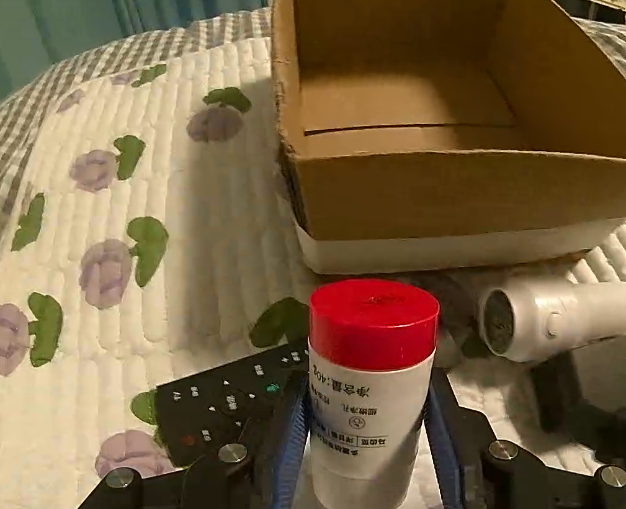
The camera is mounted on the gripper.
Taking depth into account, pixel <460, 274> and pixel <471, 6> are twenty-three centimetres apart.
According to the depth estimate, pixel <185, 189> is twenty-five centimetres from the camera.
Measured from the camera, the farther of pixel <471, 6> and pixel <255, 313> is pixel <471, 6>.
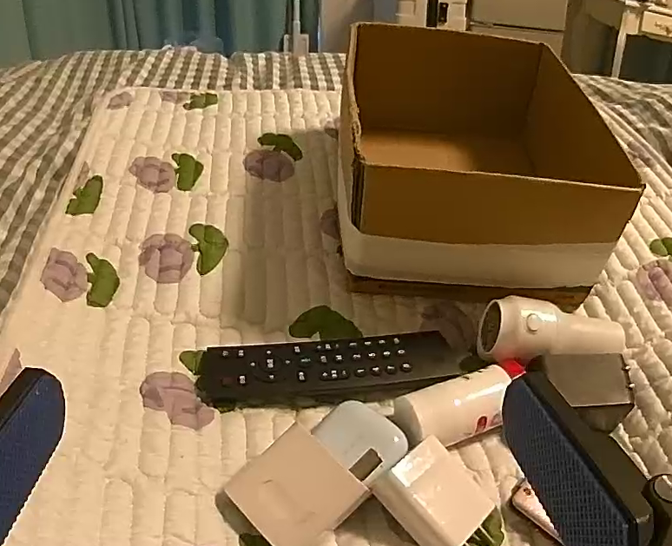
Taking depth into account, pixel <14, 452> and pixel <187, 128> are forty-five centimetres apart.
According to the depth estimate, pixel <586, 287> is thirty-five centimetres from the camera.
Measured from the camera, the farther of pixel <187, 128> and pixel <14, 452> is pixel <187, 128>.
